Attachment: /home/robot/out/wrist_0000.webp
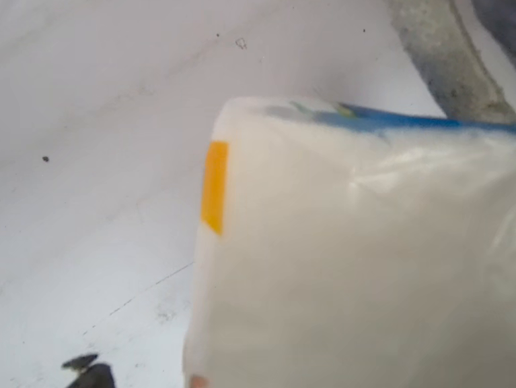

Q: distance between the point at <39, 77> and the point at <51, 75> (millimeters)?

5 mm

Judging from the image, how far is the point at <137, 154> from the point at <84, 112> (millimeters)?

29 mm

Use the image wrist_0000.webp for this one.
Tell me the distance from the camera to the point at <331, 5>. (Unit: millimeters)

198 mm

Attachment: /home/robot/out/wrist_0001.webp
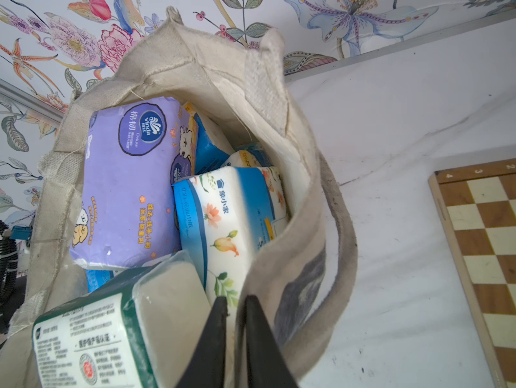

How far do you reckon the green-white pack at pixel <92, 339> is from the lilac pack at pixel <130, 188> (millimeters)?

94 mm

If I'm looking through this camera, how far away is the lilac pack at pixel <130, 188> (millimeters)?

163 mm

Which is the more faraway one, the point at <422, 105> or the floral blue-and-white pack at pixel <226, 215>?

the point at <422, 105>

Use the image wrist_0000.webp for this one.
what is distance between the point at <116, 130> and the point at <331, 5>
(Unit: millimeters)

110 mm

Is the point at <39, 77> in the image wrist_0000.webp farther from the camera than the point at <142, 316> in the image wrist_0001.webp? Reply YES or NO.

YES

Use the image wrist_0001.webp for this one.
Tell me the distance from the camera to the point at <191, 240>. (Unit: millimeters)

156 mm

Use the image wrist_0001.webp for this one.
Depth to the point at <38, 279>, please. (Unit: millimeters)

225 mm

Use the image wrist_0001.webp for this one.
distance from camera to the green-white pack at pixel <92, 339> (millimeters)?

114 mm

